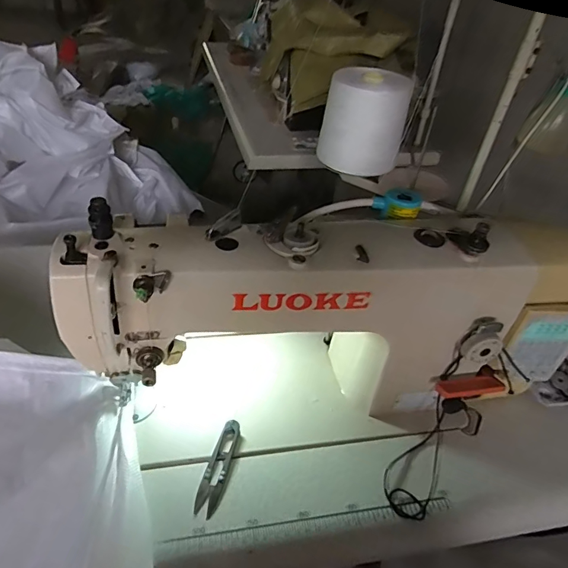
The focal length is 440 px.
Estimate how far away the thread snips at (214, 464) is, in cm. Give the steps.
Opposite edges: (238, 421), (205, 518)
Real span ≈ 10.6 cm
Apparent span = √((238 − 205)² + (518 − 421)²) = 102 px
Depth = focal length × real span ÷ apparent span = 440 × 10.6 ÷ 102 = 45.7 cm
